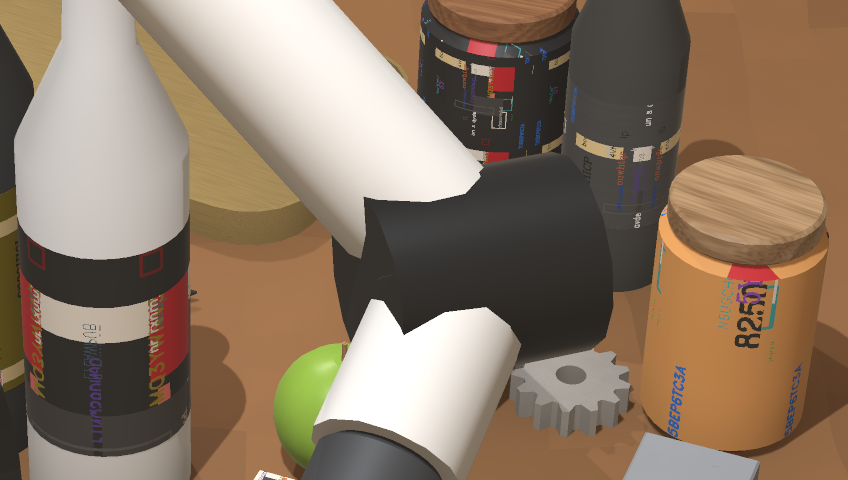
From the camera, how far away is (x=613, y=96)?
1.386m

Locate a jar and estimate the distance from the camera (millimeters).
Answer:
[734,303], 1290 millimeters

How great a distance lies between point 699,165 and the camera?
132.4 centimetres

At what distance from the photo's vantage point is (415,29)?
1.664 meters

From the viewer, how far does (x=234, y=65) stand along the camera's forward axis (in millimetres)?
834

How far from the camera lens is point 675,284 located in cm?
130.4

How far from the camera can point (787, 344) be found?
4.303ft

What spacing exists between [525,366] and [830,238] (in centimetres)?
22.3

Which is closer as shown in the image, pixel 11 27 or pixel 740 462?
pixel 740 462

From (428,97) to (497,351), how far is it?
2.083ft

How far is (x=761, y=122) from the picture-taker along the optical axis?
1.596m

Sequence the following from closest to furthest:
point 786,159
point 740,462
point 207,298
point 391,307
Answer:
point 391,307
point 740,462
point 207,298
point 786,159

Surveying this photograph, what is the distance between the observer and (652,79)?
54.35 inches

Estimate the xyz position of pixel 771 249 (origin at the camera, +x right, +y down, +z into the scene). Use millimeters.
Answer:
(160, 4, 1277)

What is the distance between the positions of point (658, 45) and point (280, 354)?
0.244 meters

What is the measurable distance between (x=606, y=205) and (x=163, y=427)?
0.282 metres

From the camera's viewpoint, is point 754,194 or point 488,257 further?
point 754,194

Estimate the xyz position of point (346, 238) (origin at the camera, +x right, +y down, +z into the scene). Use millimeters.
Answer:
(-24, 0, 847)
